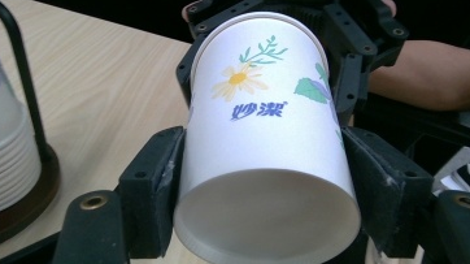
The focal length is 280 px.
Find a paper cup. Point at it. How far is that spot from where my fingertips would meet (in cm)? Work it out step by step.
Where the fingertips would meet: pixel (259, 147), depth ≈ 11.4 cm
Paper cup: pixel (268, 219), depth ≈ 7.8 cm
Forward = object depth - fingertip depth = 7.8 - 11.4 = -3.6 cm
Right of the fingertips ≈ -0.1 cm
Down from the fingertips ≈ 1.7 cm
Distance = √(forward² + right² + down²) = √((-3.6)² + (-0.1)² + 1.7²) = 4.0 cm
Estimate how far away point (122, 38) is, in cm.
43.8
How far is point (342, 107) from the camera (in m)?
0.123
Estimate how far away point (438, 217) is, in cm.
6.2
